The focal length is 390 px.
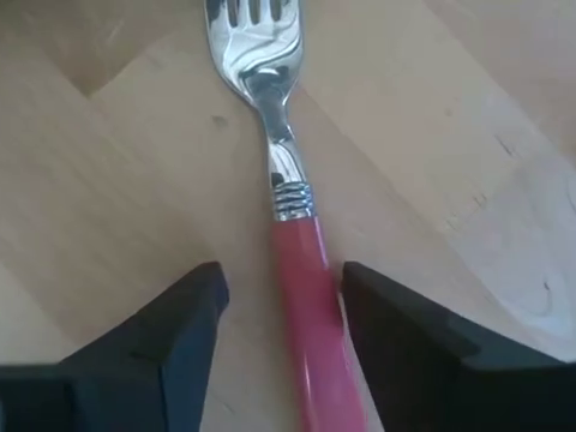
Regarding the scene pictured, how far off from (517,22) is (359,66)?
2.00 inches

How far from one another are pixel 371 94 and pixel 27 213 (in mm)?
92

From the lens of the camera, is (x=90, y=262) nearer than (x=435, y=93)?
Yes

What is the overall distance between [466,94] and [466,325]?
0.230 ft

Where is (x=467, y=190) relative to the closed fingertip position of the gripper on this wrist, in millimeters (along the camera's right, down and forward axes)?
(49, -26, 2)

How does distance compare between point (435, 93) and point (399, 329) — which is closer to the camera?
point (399, 329)

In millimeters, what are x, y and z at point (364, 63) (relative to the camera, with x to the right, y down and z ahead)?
(20, -41, 107)

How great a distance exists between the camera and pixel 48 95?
88 millimetres

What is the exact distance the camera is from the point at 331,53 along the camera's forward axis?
0.344 ft

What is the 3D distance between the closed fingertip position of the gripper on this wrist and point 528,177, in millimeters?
74

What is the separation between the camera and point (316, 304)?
0.098 m

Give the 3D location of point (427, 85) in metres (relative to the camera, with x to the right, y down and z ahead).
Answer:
(0.038, -0.036, 0.111)

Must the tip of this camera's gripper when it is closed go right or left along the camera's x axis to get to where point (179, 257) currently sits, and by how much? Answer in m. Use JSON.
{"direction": "left", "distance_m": 0.026}

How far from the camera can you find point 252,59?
0.098 metres

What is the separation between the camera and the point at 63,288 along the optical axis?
3.41 inches

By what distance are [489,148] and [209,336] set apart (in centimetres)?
9.1

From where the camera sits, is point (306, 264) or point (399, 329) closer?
point (399, 329)

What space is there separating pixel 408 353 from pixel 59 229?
3.14 inches

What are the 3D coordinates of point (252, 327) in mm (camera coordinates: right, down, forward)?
(-9, 28, 97)

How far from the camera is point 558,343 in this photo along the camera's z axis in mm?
115

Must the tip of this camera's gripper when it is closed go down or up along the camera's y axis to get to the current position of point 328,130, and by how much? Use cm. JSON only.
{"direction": "up", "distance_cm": 4.1}

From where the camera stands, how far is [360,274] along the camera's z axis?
96 millimetres

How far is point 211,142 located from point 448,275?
0.071 metres

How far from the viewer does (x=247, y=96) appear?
98 mm

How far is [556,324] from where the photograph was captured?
0.115 meters
